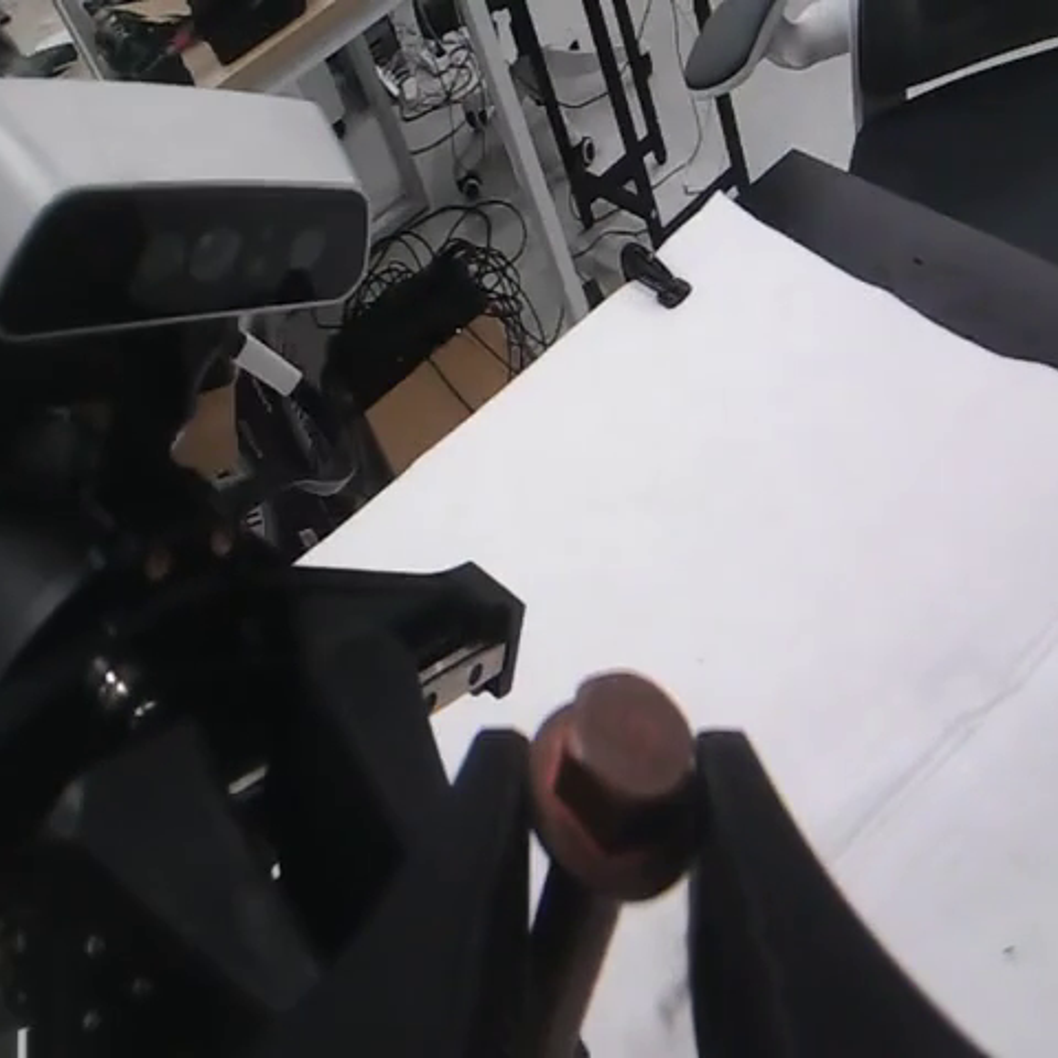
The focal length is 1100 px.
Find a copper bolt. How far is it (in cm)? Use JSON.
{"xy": [613, 754], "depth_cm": 10.4}
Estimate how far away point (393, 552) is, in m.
0.63
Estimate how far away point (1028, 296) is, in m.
0.59
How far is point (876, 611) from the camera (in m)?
0.49
